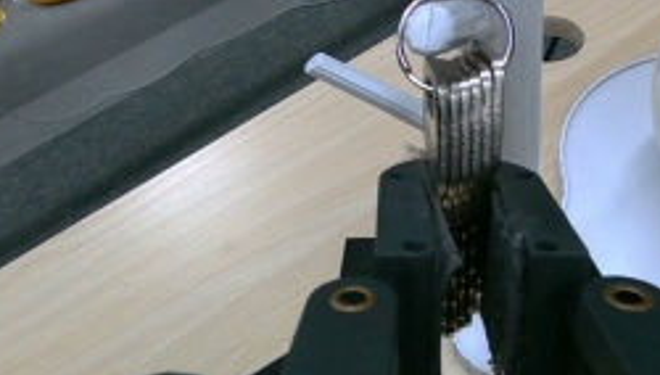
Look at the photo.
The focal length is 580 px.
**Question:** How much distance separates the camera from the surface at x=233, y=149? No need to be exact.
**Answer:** 40 cm

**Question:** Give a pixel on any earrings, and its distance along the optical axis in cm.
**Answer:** This photo doesn't show any earrings.

